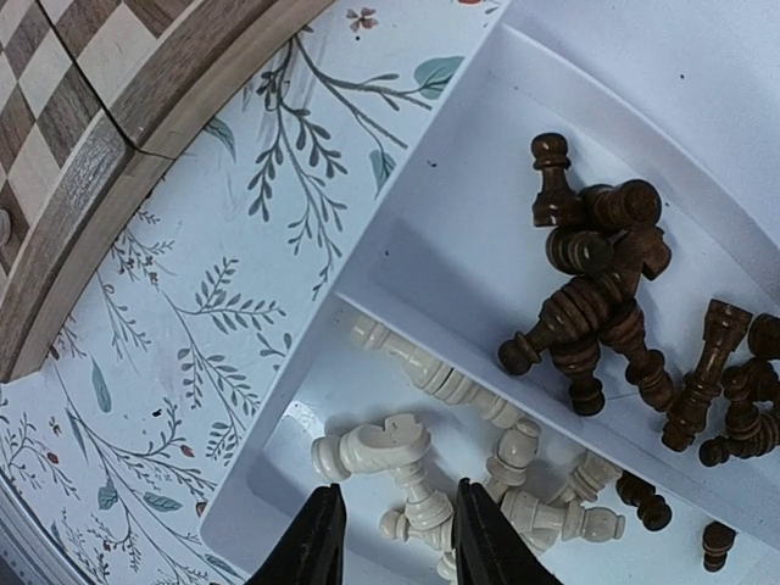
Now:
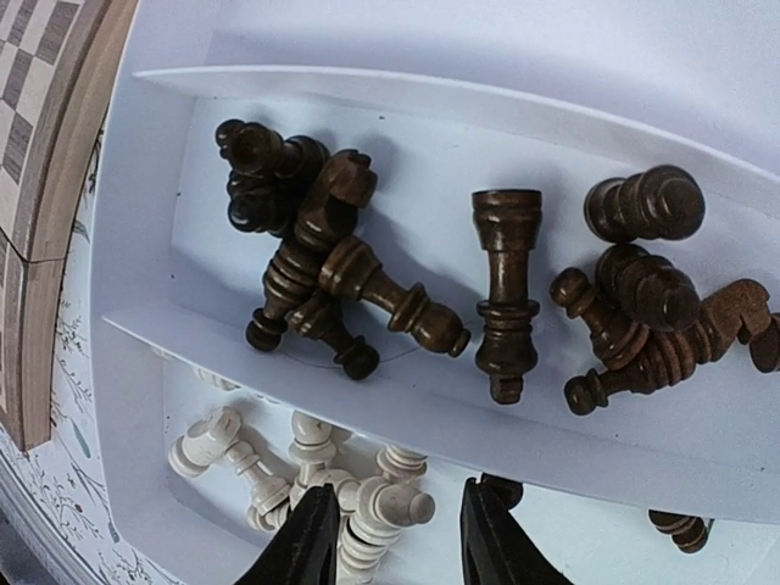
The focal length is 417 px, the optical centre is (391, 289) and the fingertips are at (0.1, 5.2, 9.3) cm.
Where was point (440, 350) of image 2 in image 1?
[655, 404]
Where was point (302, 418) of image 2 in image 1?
[522, 440]
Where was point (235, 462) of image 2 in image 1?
[406, 475]
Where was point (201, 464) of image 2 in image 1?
[353, 471]
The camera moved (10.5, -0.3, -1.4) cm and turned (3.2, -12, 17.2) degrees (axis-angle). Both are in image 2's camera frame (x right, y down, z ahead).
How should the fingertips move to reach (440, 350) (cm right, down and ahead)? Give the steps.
In image 1: (655, 404)
Lens distortion: too large to triangulate
Estimated depth ≈ 10.7 cm
Right of the camera = (x - centre x) × depth / focal length = (440 - 391) × 10.7 / 417 = 1.3 cm
Down from the camera = (y - centre y) × depth / focal length = (350 - 289) × 10.7 / 417 = 1.6 cm
Offset = (right, down, depth) - fingertips = (1.3, 1.6, 10.7) - (0.1, 5.2, 9.3) = (1.2, -3.6, 1.4) cm
Between the fingers? no
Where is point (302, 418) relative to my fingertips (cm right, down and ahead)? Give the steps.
In image 1: (522, 440)
Lens distortion: large, but it mostly cancels out here
With the camera's turn undone = (522, 440) rotated by (-3.2, 12, -17.2) degrees = (679, 419)
Parallax in x = 679 - 302 = 377 px
Pixels from centre = 679 - 391 = 288 px
Depth = (focal length × move right - pixels from centre × move ahead) / parallax = (417 × 10.5 - 288 × (-1.4)) / 377 = (4378.5 - (-403.2)) / 377 = 4781.7 / 377 = 12.7 cm
Right of the camera ≈ -2.9 cm
Down from the camera ≈ 4.1 cm
Offset = (right, down, depth) - fingertips = (-2.9, 4.1, 12.7) - (0.1, 5.2, 9.3) = (-3.0, -1.1, 3.4) cm
Between the fingers? no
